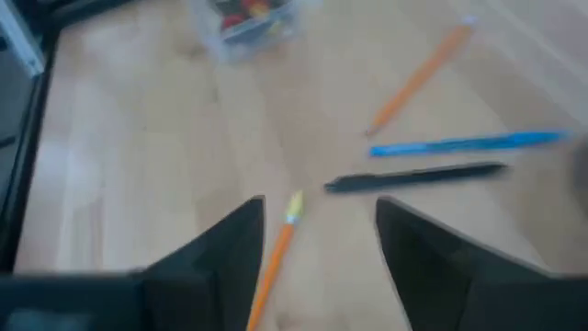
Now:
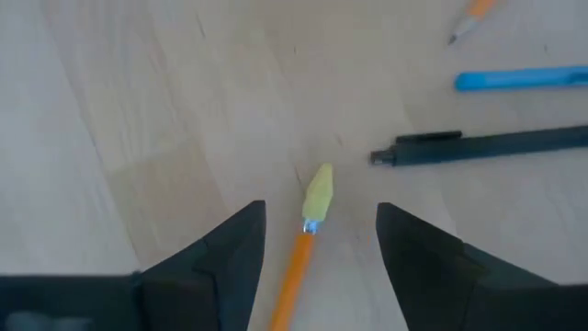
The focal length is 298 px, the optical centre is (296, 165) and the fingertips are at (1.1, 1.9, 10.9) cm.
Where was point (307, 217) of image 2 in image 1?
[288, 214]
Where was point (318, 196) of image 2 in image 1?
[295, 203]
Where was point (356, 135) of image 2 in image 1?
[318, 179]
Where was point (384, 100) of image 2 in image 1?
[334, 162]
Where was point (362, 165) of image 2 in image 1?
[321, 192]
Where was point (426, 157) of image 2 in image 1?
[354, 186]
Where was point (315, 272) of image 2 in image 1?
[292, 246]
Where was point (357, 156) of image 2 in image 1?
[319, 188]
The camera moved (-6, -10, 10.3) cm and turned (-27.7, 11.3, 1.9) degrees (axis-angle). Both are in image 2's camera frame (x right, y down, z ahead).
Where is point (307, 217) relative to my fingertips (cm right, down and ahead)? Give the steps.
Same point in image 1: (288, 214)
Lens distortion: small
With the camera's turn undone = (288, 214) rotated by (27.7, -11.3, -1.9) degrees = (225, 66)
Parallax in y = 66 - 217 = -151 px
Pixels from centre = 66 - 165 = -99 px
Depth = (focal length * move down - pixels from centre * move ahead) / parallax = (298 * (-10) - (-99) * 10.3) / (-151) = (-2980 - (-1019.7)) / (-151) = -1960.3 / (-151) = 13.0 cm
Right of the camera = (x - centre x) * depth / focal length = (307 - 296) * 13.0 / 298 = 0.5 cm
Down from the camera = (y - centre y) * depth / focal length = (217 - 165) * 13.0 / 298 = 2.3 cm
Offset = (right, down, depth) - fingertips = (0.5, 2.3, 13.0) - (1.1, 1.9, 10.9) = (-0.6, 0.4, 2.1) cm
Would the fingertips close on that exact spot? no
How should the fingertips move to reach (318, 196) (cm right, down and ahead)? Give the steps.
Same point in image 1: (295, 203)
Lens distortion: small
With the camera's turn undone = (295, 203) rotated by (27.7, -11.3, -1.9) degrees = (231, 54)
Parallax in y = 54 - 196 = -142 px
Pixels from centre = 54 - 165 = -111 px
Depth = (focal length * move down - pixels from centre * move ahead) / parallax = (298 * (-10) - (-111) * 10.3) / (-142) = (-2980 - (-1143.3)) / (-142) = -1836.7 / (-142) = 12.9 cm
Right of the camera = (x - centre x) * depth / focal length = (318 - 296) * 12.9 / 298 = 1.0 cm
Down from the camera = (y - centre y) * depth / focal length = (196 - 165) * 12.9 / 298 = 1.3 cm
Offset = (right, down, depth) - fingertips = (1.0, 1.3, 12.9) - (1.1, 1.9, 10.9) = (-0.1, -0.6, 2.0) cm
Would the fingertips close on that exact spot? no
